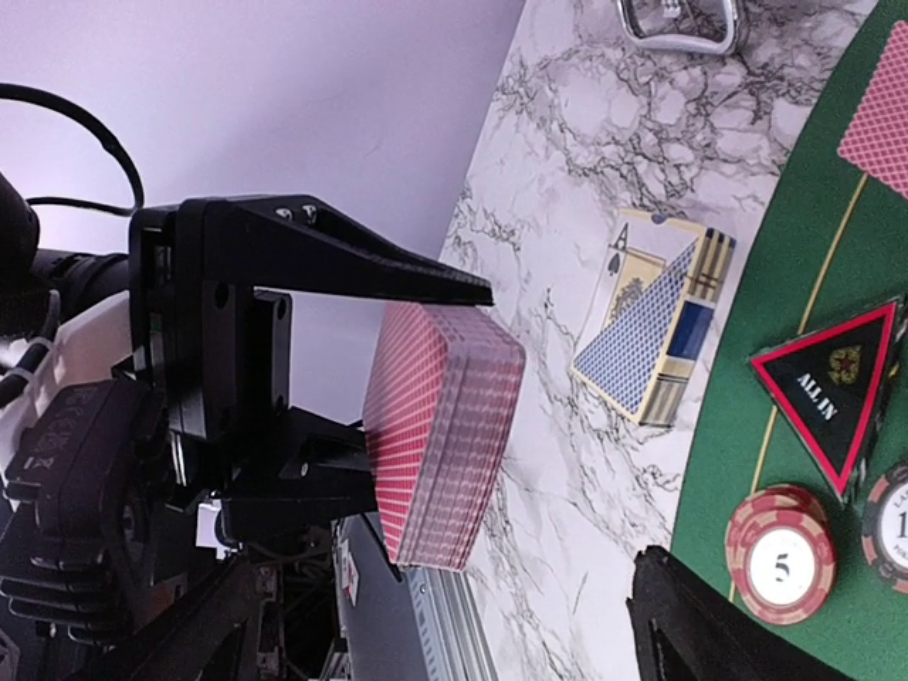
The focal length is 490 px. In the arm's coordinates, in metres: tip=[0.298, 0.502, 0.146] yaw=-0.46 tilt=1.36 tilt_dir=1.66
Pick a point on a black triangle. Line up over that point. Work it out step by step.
Black triangle: at (825, 379)
Where the gripper would land: (447, 584)
Error right in the picture ≈ 0.039 m
Error up in the picture ≈ 0.047 m
Picture right, in the arm's axes = (cos(yaw), sin(yaw)) = (cos(-0.46), sin(-0.46)) = (0.896, -0.444)
Picture up, in the arm's axes = (-sin(yaw), cos(yaw)) = (0.444, 0.896)
Move = error right × picture right + error up × picture up = 0.039 × (0.896, -0.444) + 0.047 × (0.444, 0.896) = (0.056, 0.025) m
New position = tip + move = (0.298, 0.502) + (0.056, 0.025) = (0.354, 0.527) m
Distance to move = √(0.056² + 0.025²) = 0.061 m
Lined up to begin with (within 0.02 m)? 0.061 ≥ 0.02, so no
